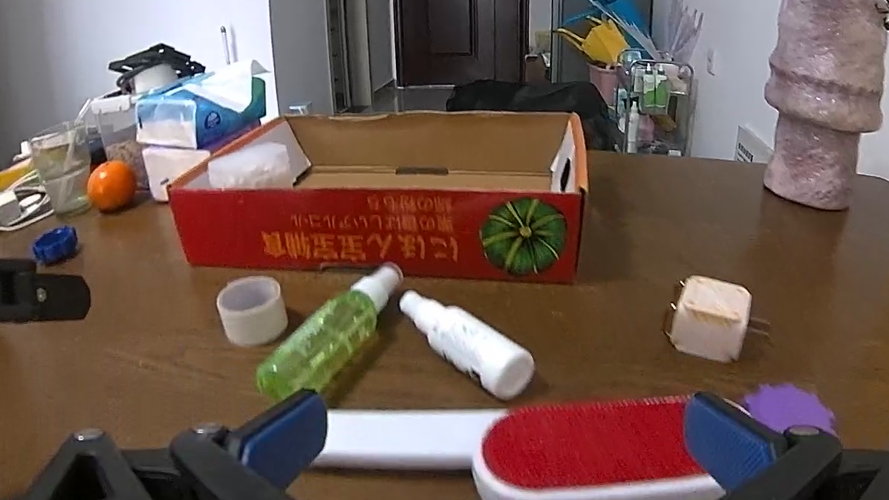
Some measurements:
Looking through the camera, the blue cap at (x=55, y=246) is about 0.42m away.
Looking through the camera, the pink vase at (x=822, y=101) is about 0.47m away.
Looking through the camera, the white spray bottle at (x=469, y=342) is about 0.29m away.
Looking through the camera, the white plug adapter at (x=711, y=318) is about 0.31m away.
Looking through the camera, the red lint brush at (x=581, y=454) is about 0.22m away.
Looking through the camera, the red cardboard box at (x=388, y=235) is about 0.39m away.
